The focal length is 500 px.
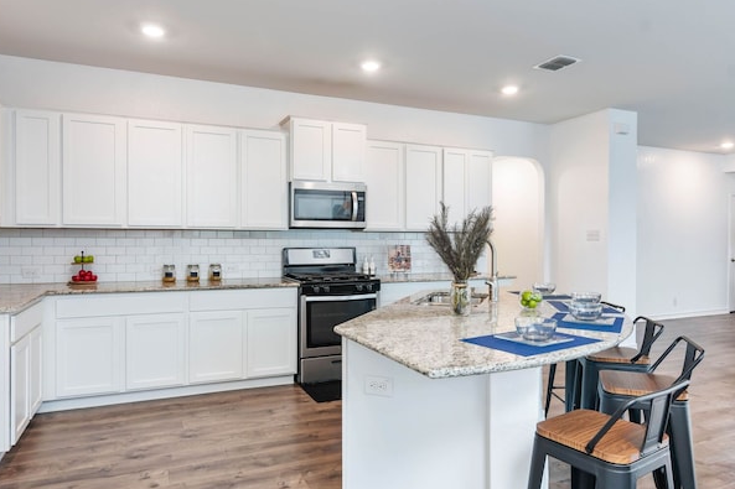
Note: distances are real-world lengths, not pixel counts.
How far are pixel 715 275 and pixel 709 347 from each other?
3.23 meters

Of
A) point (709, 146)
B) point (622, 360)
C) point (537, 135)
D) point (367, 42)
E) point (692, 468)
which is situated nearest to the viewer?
point (692, 468)

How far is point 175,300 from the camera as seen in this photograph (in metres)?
3.85

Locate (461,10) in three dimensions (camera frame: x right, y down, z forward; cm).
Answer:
(60, -149, 318)

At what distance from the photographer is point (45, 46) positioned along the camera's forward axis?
3724 millimetres

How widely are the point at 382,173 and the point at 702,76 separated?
2.96m

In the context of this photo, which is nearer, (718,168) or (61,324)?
(61,324)

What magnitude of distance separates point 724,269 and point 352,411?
8.94m

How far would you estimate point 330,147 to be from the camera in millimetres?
4586

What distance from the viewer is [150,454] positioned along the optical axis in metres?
2.91

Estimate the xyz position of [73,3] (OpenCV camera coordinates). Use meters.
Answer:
(-1.82, -1.49, 3.04)

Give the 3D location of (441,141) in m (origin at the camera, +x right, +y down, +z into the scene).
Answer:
(0.84, -1.17, 5.66)

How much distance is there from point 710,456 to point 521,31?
2947 millimetres

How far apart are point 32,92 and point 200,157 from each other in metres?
1.41

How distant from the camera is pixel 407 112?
5.46m

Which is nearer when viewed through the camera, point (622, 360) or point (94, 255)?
point (622, 360)

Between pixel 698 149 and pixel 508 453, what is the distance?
8059mm

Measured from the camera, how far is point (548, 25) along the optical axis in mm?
3385

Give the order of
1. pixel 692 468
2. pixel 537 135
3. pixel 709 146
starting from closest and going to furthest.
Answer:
pixel 692 468, pixel 537 135, pixel 709 146

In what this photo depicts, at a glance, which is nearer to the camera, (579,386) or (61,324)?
(579,386)

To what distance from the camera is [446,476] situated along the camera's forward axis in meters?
2.02

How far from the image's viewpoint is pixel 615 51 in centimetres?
387

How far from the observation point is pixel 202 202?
421cm
